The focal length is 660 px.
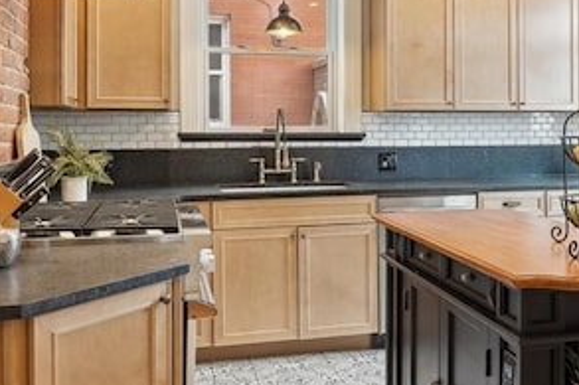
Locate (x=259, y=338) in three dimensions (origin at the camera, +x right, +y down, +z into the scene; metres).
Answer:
(-0.16, 0.80, 3.77)

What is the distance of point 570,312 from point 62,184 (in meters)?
2.63

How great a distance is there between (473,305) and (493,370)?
19 centimetres

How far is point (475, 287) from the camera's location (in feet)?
6.37

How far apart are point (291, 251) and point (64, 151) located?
1354 millimetres

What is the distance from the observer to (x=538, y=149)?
4669 mm

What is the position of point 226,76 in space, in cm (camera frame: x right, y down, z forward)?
(-41, -77, 426)

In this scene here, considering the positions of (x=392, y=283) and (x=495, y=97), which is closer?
(x=392, y=283)

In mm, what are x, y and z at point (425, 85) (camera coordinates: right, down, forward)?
(877, -688, 4125)

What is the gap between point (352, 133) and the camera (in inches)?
171

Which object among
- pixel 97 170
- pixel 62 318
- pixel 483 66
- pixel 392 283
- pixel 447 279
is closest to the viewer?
pixel 62 318

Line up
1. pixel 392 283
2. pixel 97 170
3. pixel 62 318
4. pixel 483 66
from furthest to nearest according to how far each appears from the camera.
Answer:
1. pixel 483 66
2. pixel 97 170
3. pixel 392 283
4. pixel 62 318

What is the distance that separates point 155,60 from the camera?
147 inches

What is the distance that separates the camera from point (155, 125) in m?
4.07

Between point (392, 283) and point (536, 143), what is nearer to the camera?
point (392, 283)

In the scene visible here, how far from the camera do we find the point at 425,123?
4467 millimetres

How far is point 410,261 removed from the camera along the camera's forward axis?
2.47 meters

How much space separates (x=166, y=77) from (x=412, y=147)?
1732mm

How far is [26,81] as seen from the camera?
10.6 feet

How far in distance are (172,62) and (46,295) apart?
8.14 feet

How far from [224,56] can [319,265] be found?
1498mm

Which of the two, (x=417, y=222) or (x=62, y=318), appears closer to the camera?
(x=62, y=318)

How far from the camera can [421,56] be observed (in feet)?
13.4
